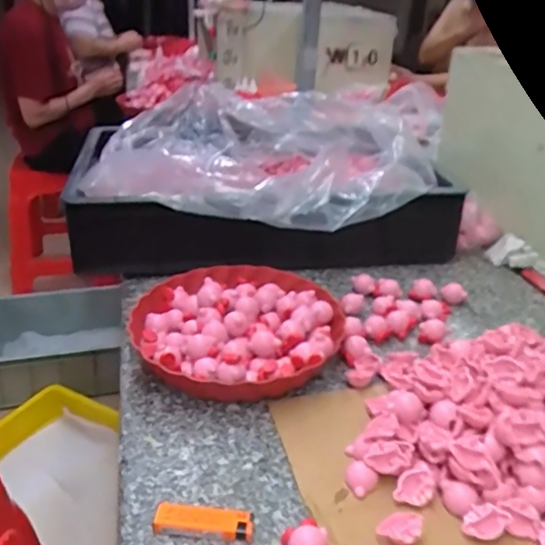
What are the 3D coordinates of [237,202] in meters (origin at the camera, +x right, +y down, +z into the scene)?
(-0.044, -0.088, 0.729)

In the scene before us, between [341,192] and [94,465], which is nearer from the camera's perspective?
[341,192]

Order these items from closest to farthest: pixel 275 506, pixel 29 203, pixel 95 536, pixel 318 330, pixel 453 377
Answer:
pixel 275 506 < pixel 453 377 < pixel 318 330 < pixel 95 536 < pixel 29 203

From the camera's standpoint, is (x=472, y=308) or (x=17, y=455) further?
(x=17, y=455)

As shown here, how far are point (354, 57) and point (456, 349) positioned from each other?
1.420 m

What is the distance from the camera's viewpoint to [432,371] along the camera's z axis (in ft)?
1.798

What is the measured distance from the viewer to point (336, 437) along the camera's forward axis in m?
0.555

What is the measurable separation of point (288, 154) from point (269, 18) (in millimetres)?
781

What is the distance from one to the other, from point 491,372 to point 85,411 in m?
1.306

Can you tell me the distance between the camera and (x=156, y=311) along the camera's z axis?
0.711 m

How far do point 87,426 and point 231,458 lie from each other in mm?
1139

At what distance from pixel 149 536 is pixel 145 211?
43.6 centimetres

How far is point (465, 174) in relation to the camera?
1.241 metres

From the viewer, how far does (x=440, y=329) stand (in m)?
0.713

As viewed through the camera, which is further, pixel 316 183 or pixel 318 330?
pixel 316 183

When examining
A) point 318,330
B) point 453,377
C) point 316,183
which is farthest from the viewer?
point 316,183

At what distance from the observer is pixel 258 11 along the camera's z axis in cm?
163.8

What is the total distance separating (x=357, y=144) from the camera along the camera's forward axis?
103.8 cm

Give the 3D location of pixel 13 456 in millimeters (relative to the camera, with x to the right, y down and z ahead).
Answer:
(-667, 475, 1490)

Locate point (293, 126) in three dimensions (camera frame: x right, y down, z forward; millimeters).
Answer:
(37, -260, 1028)

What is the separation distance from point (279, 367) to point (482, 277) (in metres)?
0.426

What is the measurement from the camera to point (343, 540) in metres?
0.463

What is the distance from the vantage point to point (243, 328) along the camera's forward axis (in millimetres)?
647
